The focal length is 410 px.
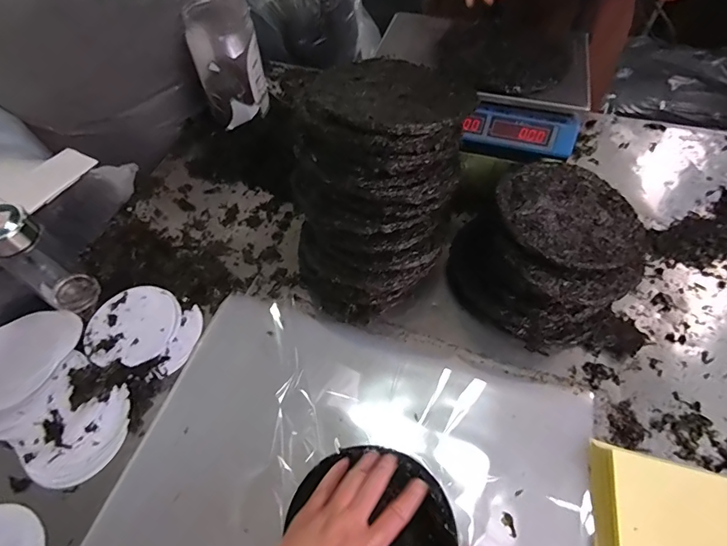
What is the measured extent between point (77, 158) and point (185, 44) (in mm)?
316

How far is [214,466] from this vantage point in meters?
0.498

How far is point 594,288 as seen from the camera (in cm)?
51.0

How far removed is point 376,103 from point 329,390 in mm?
363

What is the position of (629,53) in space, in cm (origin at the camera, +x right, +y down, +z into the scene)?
(124.1, -102.2, 192.9)

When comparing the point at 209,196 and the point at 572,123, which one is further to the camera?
the point at 209,196

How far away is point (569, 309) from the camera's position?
576 millimetres

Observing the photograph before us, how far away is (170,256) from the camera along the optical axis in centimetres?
67.7

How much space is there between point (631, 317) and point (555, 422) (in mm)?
221

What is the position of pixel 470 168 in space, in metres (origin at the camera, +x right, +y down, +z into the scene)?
(0.184, -0.180, 0.709)

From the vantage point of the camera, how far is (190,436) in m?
0.512

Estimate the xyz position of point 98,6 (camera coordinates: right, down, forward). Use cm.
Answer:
(-44.0, -44.1, 68.6)

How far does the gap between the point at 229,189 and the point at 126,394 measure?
0.393 metres

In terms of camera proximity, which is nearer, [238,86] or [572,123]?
[572,123]

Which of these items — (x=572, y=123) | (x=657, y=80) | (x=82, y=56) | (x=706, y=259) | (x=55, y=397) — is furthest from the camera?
(x=657, y=80)

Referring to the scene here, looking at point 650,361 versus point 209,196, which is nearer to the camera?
point 650,361

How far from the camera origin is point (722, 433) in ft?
1.692

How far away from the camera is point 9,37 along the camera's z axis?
0.701 meters

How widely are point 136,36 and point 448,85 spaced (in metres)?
0.598

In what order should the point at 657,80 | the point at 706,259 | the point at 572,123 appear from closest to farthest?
the point at 572,123 → the point at 706,259 → the point at 657,80

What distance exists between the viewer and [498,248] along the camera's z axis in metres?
0.559

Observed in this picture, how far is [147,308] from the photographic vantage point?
61.1cm

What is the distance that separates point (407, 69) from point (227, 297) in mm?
419
